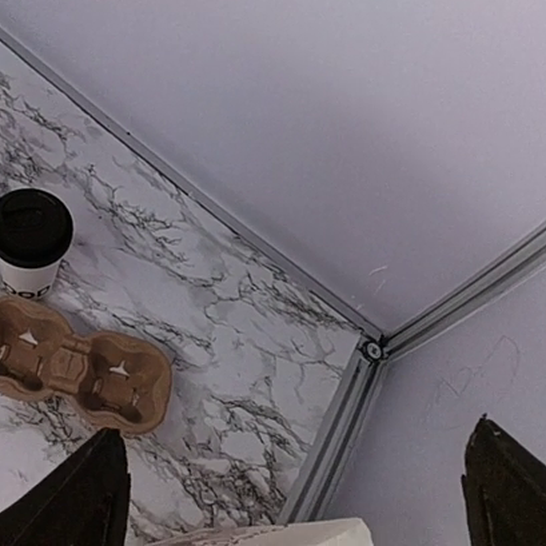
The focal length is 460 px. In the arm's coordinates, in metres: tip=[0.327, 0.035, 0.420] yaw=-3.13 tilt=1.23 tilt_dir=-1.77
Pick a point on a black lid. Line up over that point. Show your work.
Black lid: pixel (30, 222)
Where the gripper would land: (87, 512)
Gap right in the image ≈ -0.122 m
Gap up in the image ≈ 0.236 m
Image right, in the arm's axes = (cos(yaw), sin(yaw)) = (cos(-3.13), sin(-3.13)) = (-1.000, -0.012)
Image up, in the arm's axes = (-sin(yaw), cos(yaw)) = (0.012, -1.000)
Move = gap right × image right + gap up × image up = -0.122 × (-1.000, -0.012) + 0.236 × (0.012, -1.000) = (0.125, -0.235) m
Target = tip + move = (0.327, 0.035) + (0.125, -0.235) = (0.452, -0.200) m
Length of the move = √(0.125² + (-0.235)²) = 0.266 m
Lined up to begin with (within 0.02 m)? 0.266 ≥ 0.02, so no
